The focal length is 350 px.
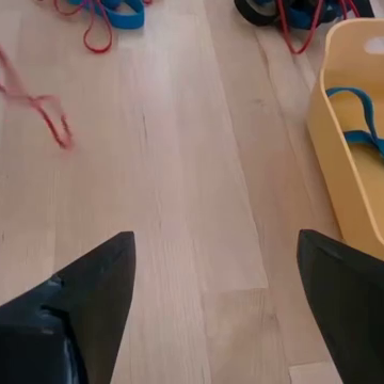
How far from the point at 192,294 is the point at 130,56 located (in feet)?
0.745

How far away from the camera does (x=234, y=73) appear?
33.0cm

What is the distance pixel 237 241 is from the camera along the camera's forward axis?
0.246 meters

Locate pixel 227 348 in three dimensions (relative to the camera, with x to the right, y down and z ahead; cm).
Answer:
(2.1, 9.5, 21.1)

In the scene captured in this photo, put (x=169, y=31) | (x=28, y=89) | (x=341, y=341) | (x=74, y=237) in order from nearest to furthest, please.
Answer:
(x=341, y=341), (x=74, y=237), (x=28, y=89), (x=169, y=31)

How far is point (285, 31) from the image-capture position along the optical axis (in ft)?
1.180

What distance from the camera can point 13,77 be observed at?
0.968 feet

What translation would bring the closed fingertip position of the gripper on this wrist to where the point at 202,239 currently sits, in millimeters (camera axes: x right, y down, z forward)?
(0, 15, 134)

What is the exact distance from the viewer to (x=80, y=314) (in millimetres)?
63

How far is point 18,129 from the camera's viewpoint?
26.9 centimetres

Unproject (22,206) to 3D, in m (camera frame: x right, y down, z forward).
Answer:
(-0.119, 0.010, 0.239)

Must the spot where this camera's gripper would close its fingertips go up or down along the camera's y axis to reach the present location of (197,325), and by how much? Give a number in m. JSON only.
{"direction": "down", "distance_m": 0.064}

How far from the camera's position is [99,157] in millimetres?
266

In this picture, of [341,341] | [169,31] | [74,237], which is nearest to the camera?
[341,341]

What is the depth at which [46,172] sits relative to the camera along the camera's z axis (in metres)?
0.254

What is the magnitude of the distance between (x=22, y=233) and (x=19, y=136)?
83 mm

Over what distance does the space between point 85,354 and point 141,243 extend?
17.0 centimetres

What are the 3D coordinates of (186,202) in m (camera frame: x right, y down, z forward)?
(-0.005, 0.008, 0.256)

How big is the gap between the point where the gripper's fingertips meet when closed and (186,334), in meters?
0.124

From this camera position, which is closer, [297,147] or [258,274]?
[258,274]

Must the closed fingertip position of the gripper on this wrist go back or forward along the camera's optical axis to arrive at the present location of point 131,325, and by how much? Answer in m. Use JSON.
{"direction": "forward", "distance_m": 0.101}

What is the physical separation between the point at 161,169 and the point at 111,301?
0.629ft

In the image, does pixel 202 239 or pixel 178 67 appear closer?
pixel 202 239

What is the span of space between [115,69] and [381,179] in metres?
0.246

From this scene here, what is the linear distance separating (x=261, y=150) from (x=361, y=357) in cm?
22.4

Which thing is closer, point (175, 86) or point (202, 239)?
point (202, 239)

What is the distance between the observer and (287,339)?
21.8 centimetres
